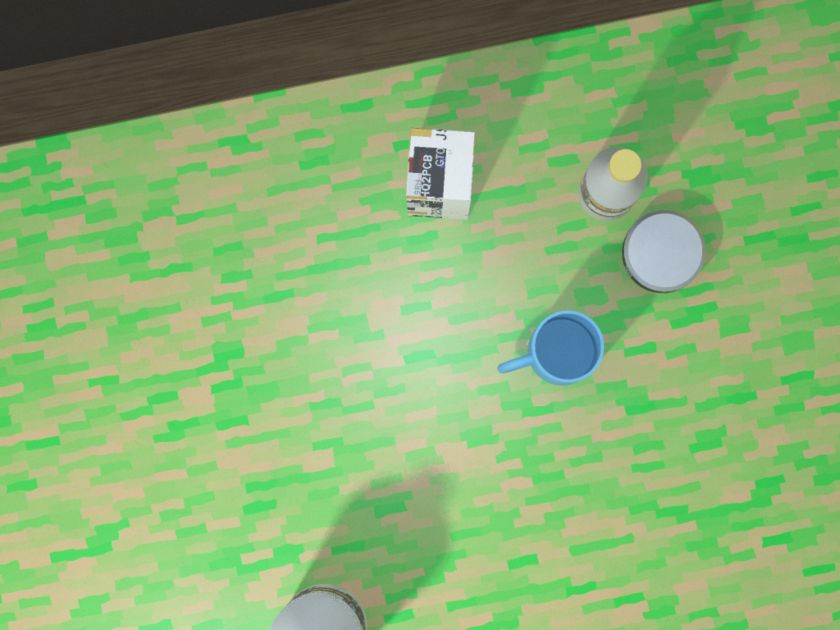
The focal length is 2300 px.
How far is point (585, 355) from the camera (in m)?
2.411
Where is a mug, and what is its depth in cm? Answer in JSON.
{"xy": [562, 349], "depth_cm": 241.1}
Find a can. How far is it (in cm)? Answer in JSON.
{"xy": [664, 251], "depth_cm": 238.6}
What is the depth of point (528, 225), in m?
2.424
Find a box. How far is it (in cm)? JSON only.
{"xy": [440, 173], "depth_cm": 224.1}
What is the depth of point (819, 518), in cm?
240.4
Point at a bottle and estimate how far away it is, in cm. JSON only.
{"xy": [612, 184], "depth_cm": 224.1}
